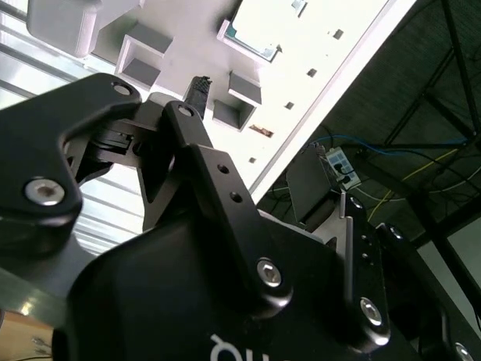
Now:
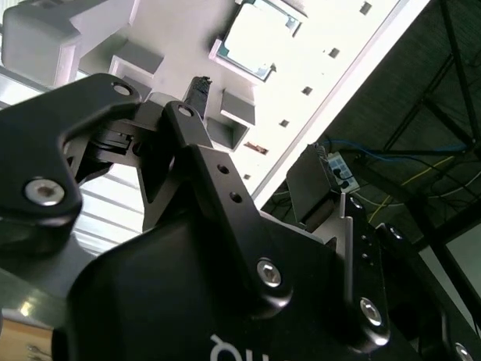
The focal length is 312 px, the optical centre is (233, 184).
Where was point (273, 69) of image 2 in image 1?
[279, 50]
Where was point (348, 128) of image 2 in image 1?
[349, 123]
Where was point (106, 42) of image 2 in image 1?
[118, 22]
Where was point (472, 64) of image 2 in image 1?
[473, 58]
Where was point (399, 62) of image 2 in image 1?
[400, 56]
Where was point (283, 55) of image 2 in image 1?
[289, 37]
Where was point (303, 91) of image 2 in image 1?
[308, 73]
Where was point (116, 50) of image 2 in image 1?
[128, 30]
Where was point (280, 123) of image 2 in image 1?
[285, 106]
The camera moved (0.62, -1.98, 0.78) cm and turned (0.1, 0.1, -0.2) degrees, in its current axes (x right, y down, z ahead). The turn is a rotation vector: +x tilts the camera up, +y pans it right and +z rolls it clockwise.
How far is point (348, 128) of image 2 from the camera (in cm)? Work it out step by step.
Same point in image 1: (349, 123)
Lens distortion: small
With the camera's turn undone = (349, 123) rotated by (-0.1, -0.1, 0.2) degrees = (349, 124)
Shift in y = 124 − 128 = -4 px, too small to triangulate
Estimated depth ≈ 122.6 cm
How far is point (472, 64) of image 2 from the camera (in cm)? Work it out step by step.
Same point in image 1: (473, 58)
Lens distortion: too large to triangulate
Estimated depth ≈ 105.6 cm
